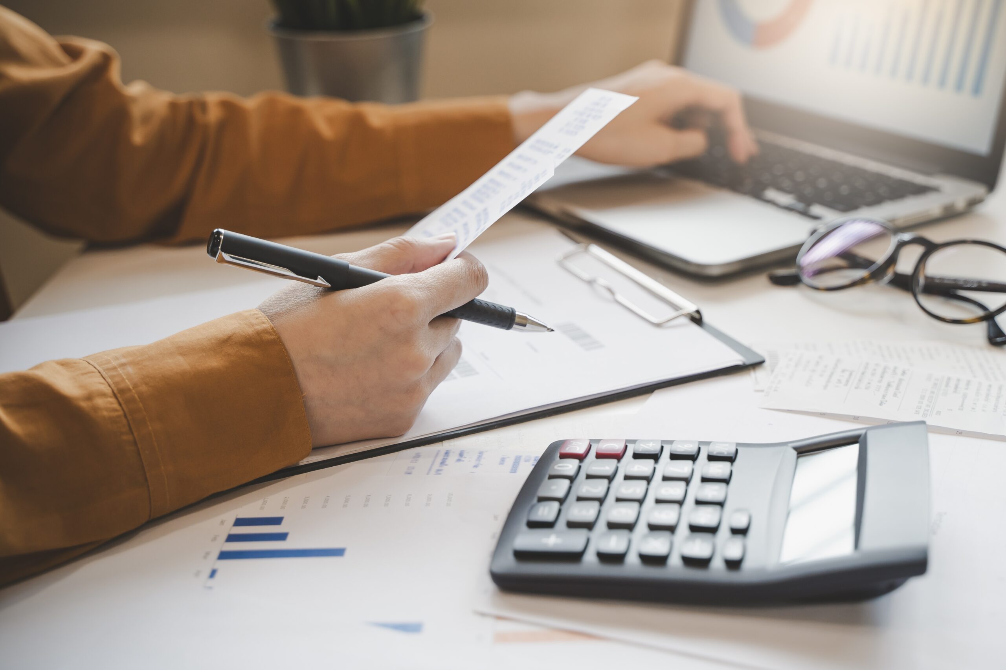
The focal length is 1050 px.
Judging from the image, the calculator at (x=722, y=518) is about 14.7cm long.
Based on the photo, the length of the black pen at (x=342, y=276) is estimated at 14.5cm.
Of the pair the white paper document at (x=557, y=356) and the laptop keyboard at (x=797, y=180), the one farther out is the laptop keyboard.
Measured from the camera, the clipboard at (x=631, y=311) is 52.6cm away.
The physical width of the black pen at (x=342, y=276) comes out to 1.1cm.
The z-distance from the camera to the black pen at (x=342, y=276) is 43.8cm.
